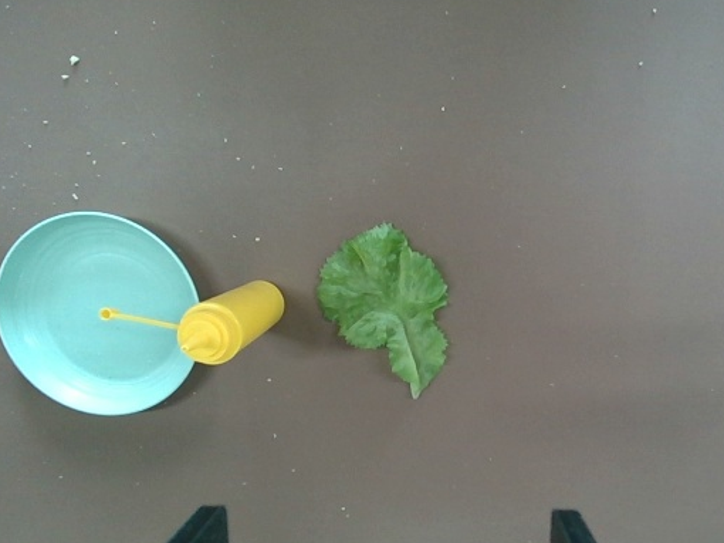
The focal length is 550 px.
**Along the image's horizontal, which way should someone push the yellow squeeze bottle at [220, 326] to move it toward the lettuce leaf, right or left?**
Right

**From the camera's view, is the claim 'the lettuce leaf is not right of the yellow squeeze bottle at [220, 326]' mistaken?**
Yes

